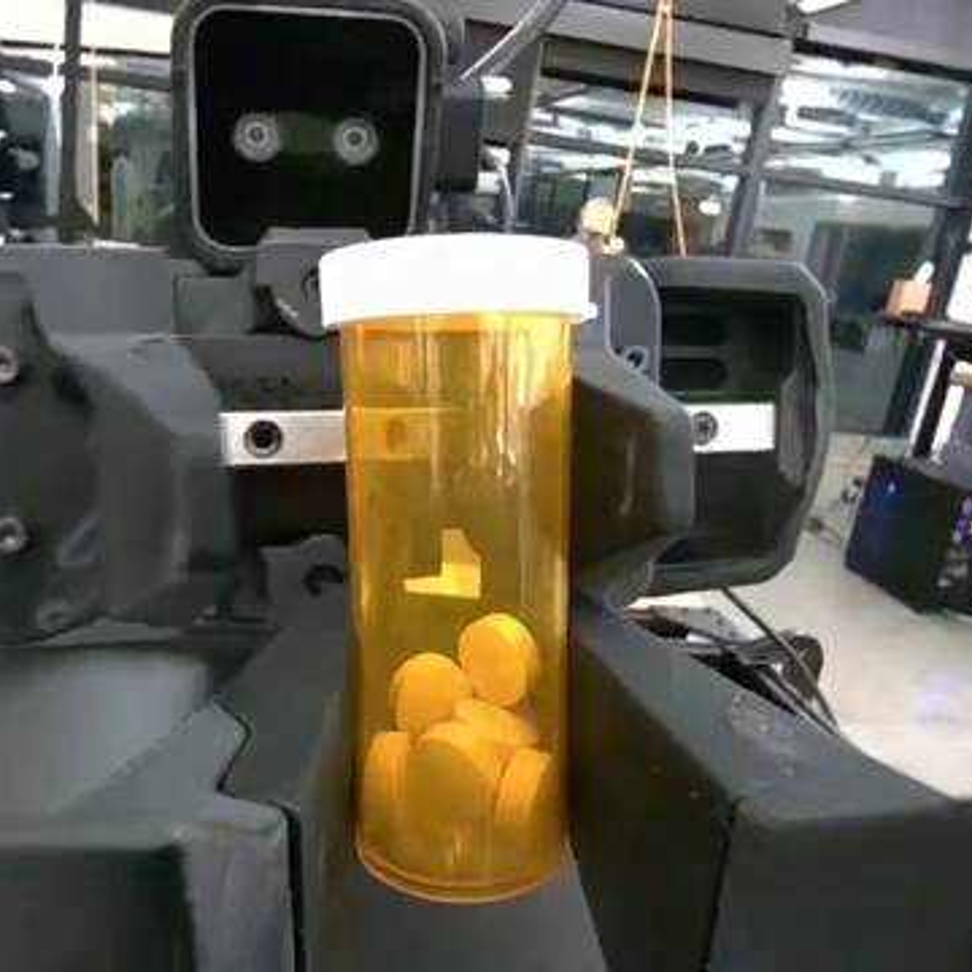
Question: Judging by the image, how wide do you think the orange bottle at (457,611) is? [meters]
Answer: 0.022 m

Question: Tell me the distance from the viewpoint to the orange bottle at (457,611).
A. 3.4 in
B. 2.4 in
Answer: A

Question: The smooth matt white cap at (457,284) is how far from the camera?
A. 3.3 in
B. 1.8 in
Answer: A

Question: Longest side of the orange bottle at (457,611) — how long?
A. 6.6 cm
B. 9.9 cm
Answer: A

